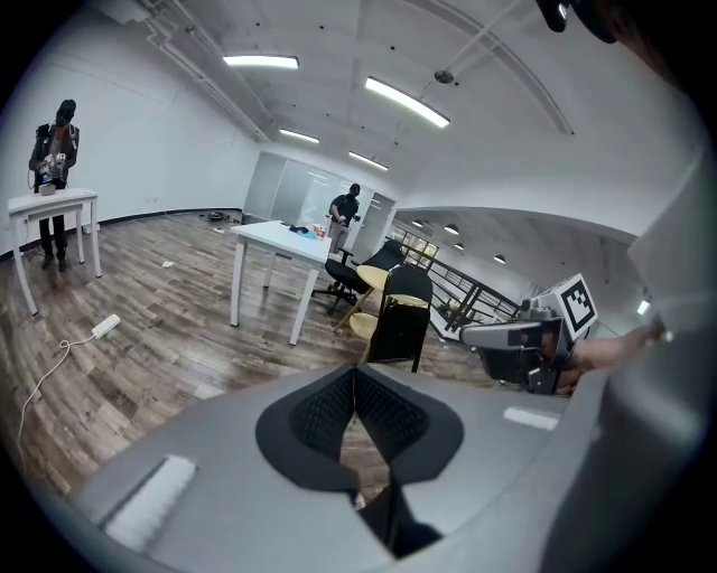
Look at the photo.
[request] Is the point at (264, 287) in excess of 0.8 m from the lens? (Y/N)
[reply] Y
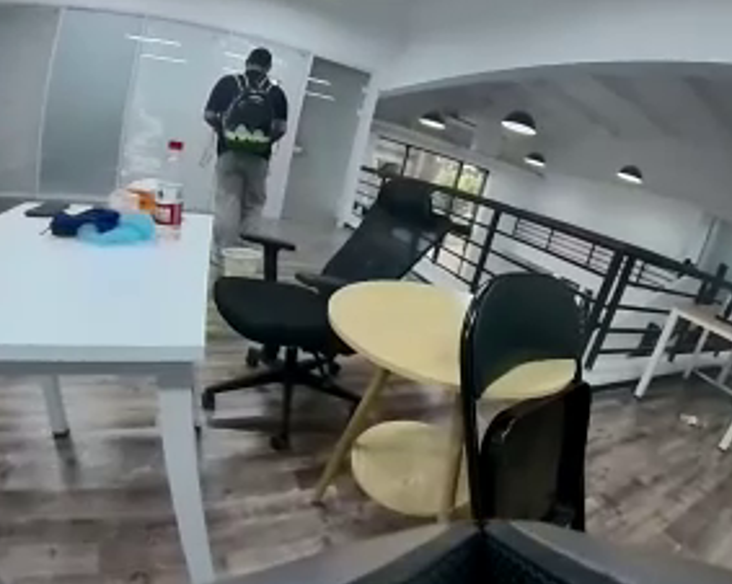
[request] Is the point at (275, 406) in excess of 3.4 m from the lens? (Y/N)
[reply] N
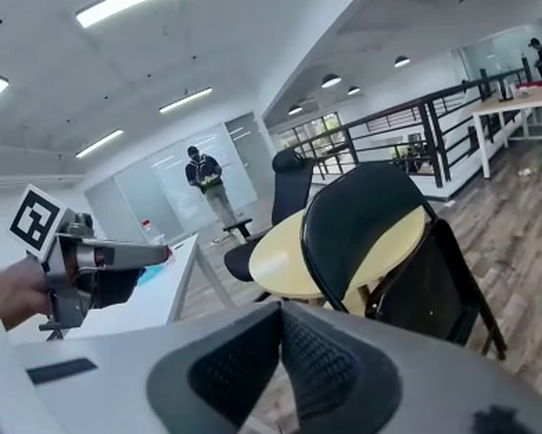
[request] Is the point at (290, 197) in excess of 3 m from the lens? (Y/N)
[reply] N
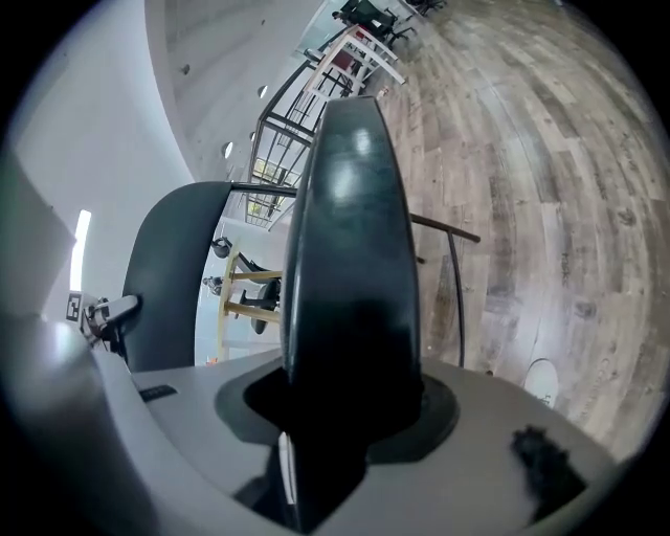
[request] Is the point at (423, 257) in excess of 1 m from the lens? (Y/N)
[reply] N
